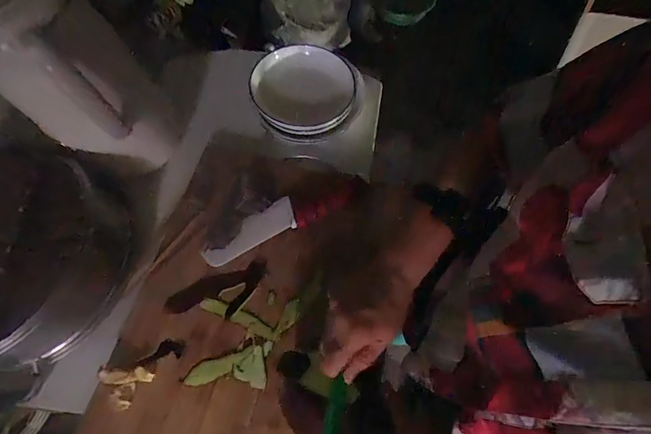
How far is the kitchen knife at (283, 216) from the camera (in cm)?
55.7
